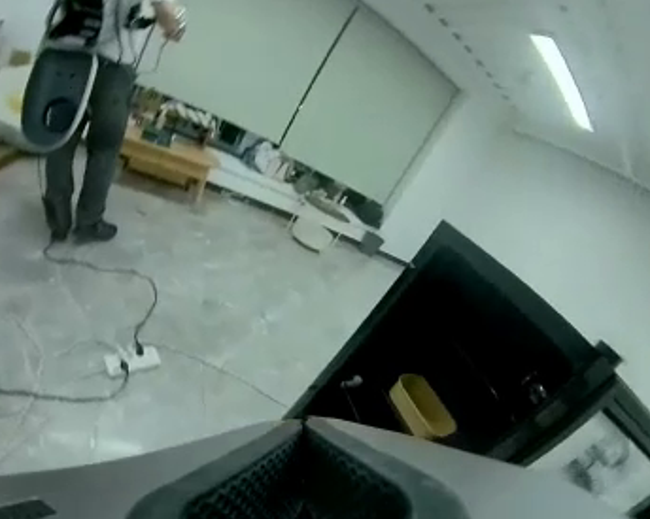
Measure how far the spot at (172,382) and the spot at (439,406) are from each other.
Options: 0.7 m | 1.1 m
1.1 m
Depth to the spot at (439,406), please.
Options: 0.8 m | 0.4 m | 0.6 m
0.6 m
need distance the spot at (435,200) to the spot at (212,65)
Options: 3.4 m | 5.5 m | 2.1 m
3.4 m
